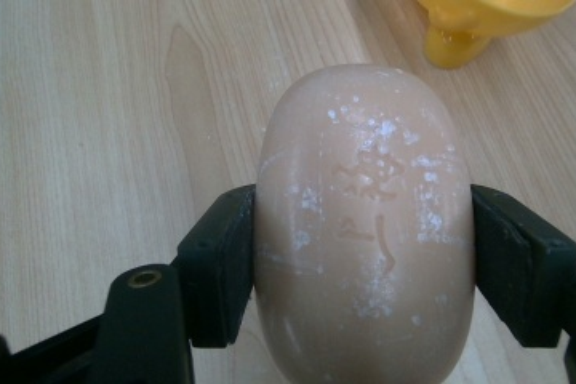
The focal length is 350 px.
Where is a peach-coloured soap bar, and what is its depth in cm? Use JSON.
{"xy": [364, 215], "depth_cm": 7.1}
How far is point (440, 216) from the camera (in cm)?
7.3
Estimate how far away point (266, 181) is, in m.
0.08
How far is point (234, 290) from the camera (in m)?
0.07
